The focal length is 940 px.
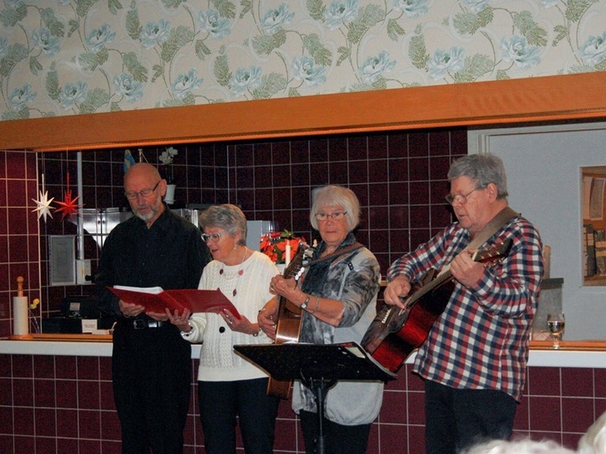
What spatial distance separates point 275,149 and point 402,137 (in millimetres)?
1120

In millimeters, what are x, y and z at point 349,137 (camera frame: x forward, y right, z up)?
(7340, 361, 700)

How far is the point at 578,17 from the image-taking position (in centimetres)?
399

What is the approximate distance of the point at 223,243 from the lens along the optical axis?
3961 millimetres

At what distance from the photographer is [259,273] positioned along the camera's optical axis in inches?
156

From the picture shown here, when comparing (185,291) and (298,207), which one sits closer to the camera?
(185,291)

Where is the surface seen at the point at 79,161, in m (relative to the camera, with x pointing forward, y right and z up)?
(6.32, -1.49, 0.44)

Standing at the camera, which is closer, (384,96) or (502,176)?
(502,176)

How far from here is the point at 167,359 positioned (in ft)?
14.2

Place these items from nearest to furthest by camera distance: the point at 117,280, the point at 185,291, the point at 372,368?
the point at 372,368 → the point at 185,291 → the point at 117,280

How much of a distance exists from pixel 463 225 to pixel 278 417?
5.84ft

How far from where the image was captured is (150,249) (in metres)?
4.41

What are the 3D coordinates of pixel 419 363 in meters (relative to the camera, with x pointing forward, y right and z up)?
(3.29, 0.40, -0.48)

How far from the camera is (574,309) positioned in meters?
6.42

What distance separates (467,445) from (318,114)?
75.4 inches

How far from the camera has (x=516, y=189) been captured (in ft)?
21.7

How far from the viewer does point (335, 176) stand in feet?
24.3

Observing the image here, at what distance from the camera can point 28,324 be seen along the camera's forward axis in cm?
543

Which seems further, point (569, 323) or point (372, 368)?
point (569, 323)

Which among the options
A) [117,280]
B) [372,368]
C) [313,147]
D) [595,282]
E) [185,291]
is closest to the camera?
[372,368]

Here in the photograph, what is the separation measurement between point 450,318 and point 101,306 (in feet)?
6.22

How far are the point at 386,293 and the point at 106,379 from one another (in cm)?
222

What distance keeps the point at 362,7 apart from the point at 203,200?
3.44m
